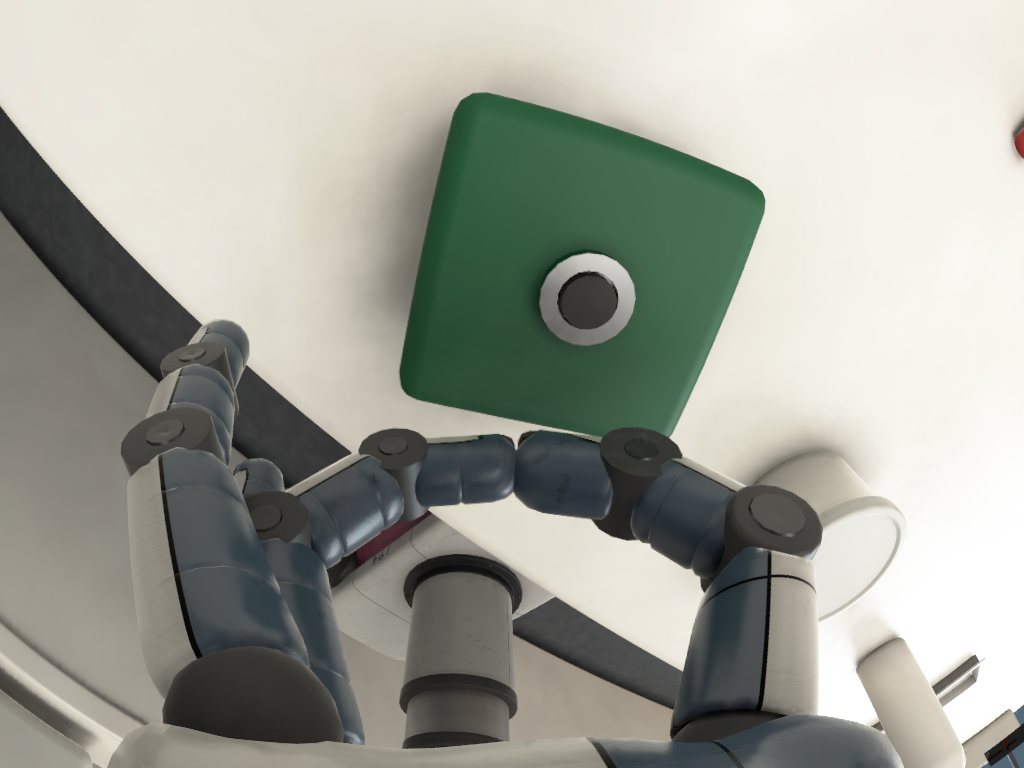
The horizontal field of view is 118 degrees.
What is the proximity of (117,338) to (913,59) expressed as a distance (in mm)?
1640

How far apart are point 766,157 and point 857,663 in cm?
56.3

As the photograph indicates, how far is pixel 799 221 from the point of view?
19.1cm

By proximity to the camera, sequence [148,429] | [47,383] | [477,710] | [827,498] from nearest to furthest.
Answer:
[148,429], [827,498], [477,710], [47,383]

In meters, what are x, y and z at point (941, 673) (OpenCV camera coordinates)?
(0.737, 0.497, 0.517)

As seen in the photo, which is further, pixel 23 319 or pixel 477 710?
pixel 23 319

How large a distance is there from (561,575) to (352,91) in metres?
0.28

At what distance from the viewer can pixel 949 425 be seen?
0.25 metres

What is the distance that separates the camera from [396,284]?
0.20 metres

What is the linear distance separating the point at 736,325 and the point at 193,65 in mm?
270

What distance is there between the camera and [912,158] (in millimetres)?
173

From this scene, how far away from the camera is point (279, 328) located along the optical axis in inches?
8.16

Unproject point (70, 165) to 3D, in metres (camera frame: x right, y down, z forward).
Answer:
(-0.218, -0.108, 0.159)

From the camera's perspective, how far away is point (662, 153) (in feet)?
0.41

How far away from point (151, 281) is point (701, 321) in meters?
1.37

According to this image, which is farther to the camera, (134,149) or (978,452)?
(978,452)

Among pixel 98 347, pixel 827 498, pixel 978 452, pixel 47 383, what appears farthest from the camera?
pixel 98 347

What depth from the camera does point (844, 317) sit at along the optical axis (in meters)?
0.21

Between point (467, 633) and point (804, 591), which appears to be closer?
point (804, 591)

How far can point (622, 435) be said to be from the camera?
0.11 meters

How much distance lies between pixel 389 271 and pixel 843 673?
24.58 inches

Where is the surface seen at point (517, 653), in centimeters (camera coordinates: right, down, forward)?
(1.9, 94.6, 156.7)

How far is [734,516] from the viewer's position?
0.285ft
